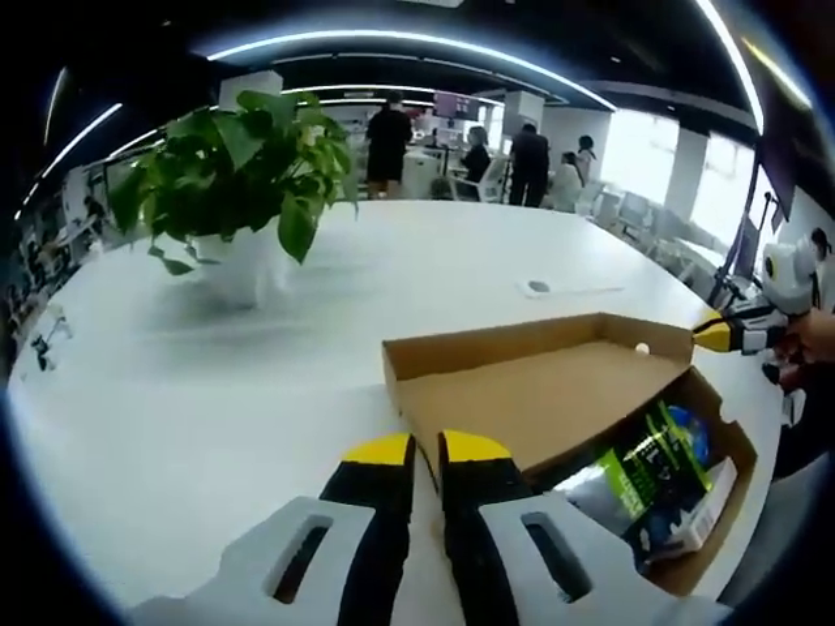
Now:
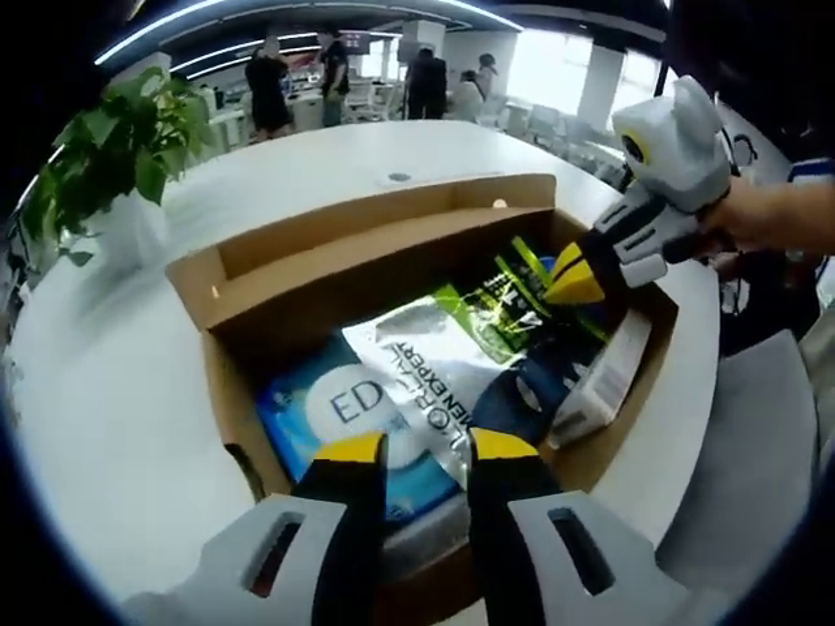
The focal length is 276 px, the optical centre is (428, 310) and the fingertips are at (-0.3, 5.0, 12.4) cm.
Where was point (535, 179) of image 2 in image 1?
[675, 331]
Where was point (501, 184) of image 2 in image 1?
[645, 329]
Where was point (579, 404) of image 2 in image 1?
[684, 536]
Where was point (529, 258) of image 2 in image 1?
[667, 418]
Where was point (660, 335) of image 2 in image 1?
[741, 482]
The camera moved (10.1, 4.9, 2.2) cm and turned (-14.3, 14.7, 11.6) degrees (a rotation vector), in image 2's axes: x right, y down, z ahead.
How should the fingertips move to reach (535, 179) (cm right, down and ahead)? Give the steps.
Match in image 1: (675, 331)
Lens distortion: too large to triangulate
Estimated depth ~ 25.1 cm
Right of the camera ~ 11.3 cm
Down from the camera ~ -13.8 cm
From the fingertips = (right, down, depth) - fingertips = (11.3, -13.8, 25.1) - (-0.3, 5.0, 12.4) = (11.6, -18.8, 12.7) cm
Between the fingers? no
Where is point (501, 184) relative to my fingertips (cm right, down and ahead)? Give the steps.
Match in image 1: (645, 329)
Lens distortion: too large to triangulate
Estimated depth ~ 28.6 cm
Right of the camera ~ 8.4 cm
Down from the camera ~ -14.5 cm
From the fingertips = (right, down, depth) - fingertips = (8.4, -14.5, 28.6) - (-0.3, 5.0, 12.4) = (8.7, -19.5, 16.2) cm
Between the fingers? no
